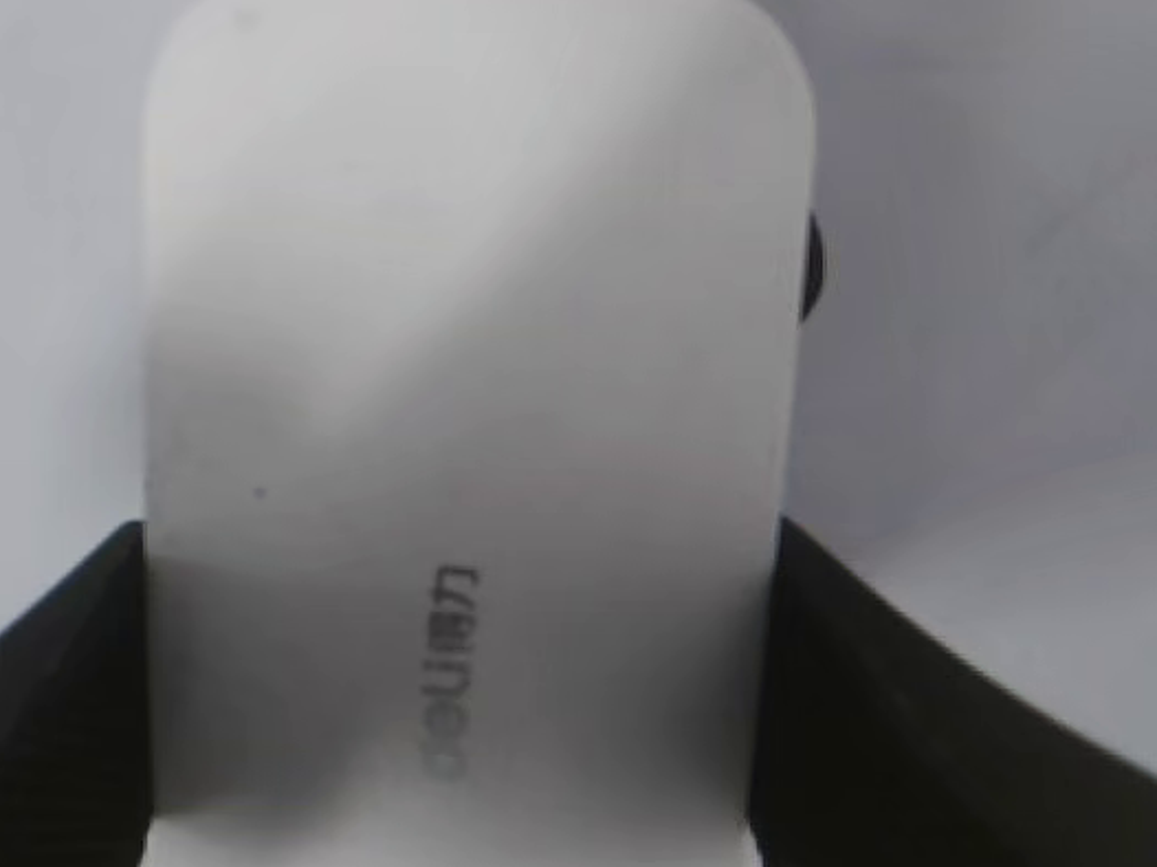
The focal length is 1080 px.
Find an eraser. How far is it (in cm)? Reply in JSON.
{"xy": [465, 379], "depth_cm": 9.9}
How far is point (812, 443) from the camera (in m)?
0.15
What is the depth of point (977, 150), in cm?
13.9
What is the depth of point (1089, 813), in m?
0.07
